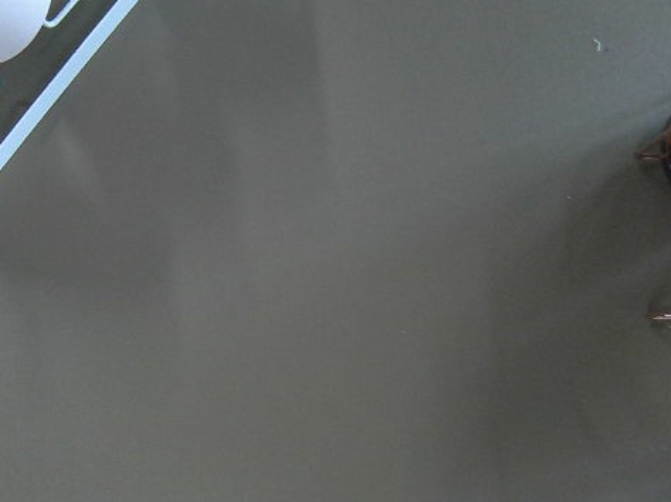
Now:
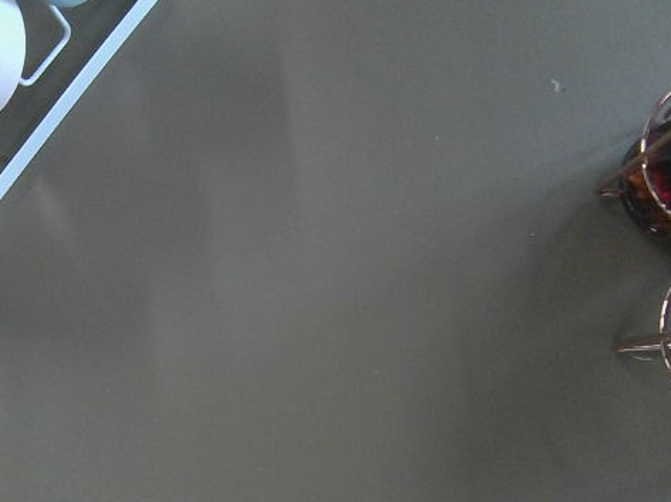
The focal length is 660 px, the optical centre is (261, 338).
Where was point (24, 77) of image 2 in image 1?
[48, 18]
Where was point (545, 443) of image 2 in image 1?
[572, 410]
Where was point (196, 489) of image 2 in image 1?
[214, 446]
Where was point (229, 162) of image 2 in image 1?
[257, 112]
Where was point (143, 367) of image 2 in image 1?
[164, 321]
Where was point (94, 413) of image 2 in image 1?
[112, 366]
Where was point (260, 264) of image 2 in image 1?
[286, 219]
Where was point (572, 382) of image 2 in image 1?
[602, 349]
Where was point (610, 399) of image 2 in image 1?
[641, 368]
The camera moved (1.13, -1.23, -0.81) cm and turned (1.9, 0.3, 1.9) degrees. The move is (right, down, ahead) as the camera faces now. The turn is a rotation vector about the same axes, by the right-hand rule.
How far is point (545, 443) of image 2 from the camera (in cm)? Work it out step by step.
Same point in image 1: (572, 410)
Lens distortion: small
Corrected for the turn = (572, 410) rotated by (-1.9, -0.3, -1.9) degrees = (572, 422)
Disparity in x = 572 - 545 = 27 px
Pixels from centre = 572 - 261 = 311 px
Depth = (focal length × move right - pixels from centre × move ahead) / disparity = (660 × 1.13 - 311 × (-0.81)) / 27 = (745.8 - (-251.91)) / 27 = 997.71 / 27 = 37.0 cm
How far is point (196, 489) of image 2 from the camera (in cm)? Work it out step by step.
Same point in image 1: (214, 446)
Lens distortion: small
Corrected for the turn = (214, 446) rotated by (-1.9, -0.3, -1.9) degrees = (214, 470)
Disparity in y = 470 - 489 = -19 px
Pixels from centre = 470 - 338 = 132 px
Depth = (focal length × move down - pixels from centre × move ahead) / disparity = (660 × (-1.23) - 132 × (-0.81)) / (-19) = (-811.8 - (-106.92)) / (-19) = -704.88 / (-19) = 37.1 cm
